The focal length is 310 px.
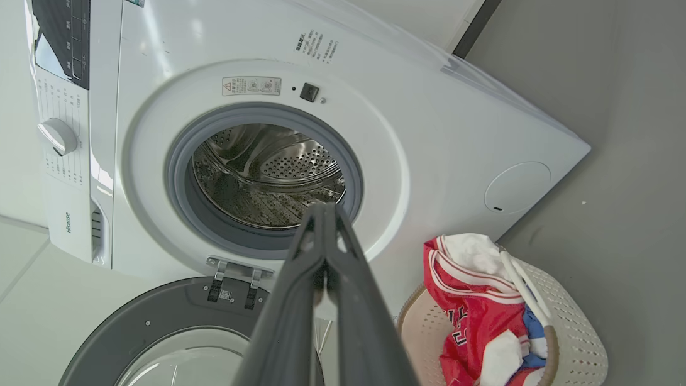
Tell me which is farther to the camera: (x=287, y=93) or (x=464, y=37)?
(x=464, y=37)

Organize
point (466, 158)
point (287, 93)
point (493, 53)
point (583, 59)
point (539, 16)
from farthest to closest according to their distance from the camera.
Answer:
point (493, 53)
point (539, 16)
point (583, 59)
point (466, 158)
point (287, 93)

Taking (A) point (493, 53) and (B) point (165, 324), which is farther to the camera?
(A) point (493, 53)

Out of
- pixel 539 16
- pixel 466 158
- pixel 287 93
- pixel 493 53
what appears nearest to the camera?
pixel 287 93

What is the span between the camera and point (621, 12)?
0.567 m

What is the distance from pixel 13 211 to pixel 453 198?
1731 mm

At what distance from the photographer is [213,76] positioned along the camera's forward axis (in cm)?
40.4

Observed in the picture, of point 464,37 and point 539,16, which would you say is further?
point 464,37

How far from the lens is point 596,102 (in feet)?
1.863

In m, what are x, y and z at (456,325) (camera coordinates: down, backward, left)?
(0.264, -0.626, -0.224)

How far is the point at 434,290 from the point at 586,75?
49.3 centimetres

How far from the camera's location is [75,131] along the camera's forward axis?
1.391 feet

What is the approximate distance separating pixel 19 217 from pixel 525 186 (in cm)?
185.1

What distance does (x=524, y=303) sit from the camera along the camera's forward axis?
0.504m

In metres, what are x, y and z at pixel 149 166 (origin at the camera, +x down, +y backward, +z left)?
(-0.043, -0.475, 0.310)

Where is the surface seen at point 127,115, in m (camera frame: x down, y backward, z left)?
(-0.108, -0.409, 0.301)

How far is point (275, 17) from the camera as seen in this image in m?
0.356

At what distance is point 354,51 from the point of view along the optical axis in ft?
1.268

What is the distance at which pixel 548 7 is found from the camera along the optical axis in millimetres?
734

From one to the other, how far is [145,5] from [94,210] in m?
0.362

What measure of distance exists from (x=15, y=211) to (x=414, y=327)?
165.9 cm

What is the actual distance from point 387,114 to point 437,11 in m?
0.664

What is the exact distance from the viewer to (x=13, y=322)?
951mm
